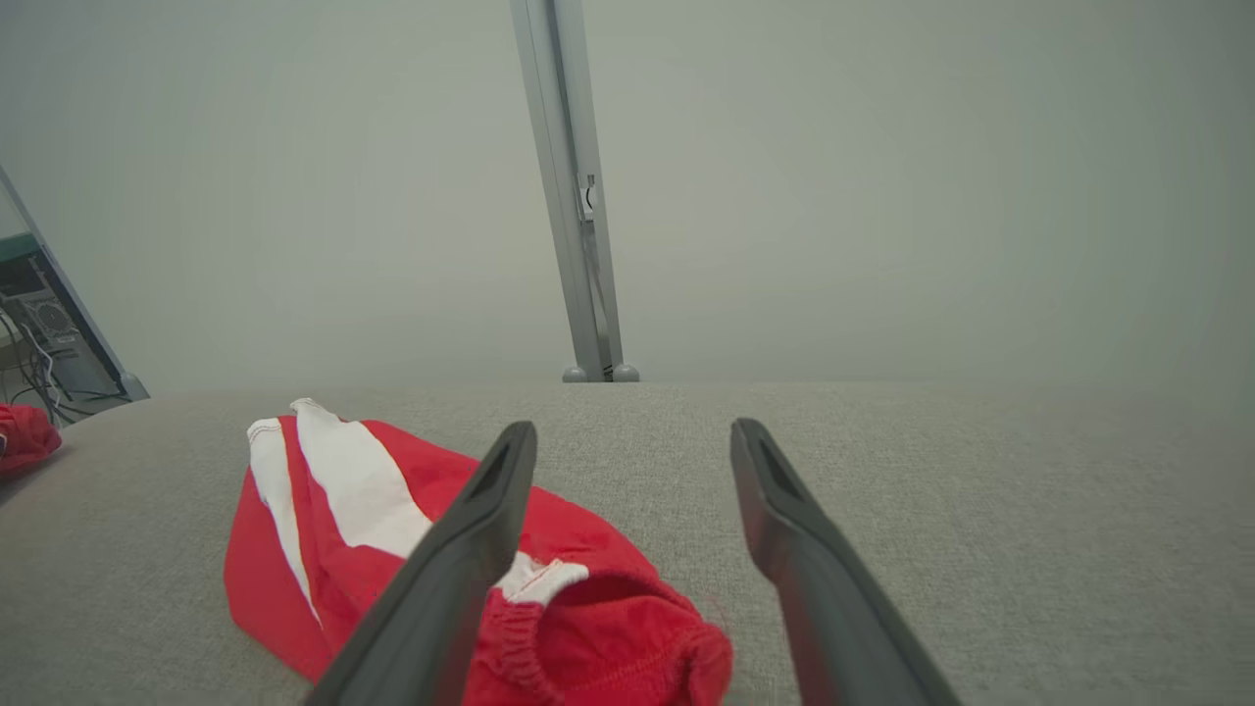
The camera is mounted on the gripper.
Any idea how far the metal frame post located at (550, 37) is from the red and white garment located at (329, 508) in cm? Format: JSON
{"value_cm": 54.4}
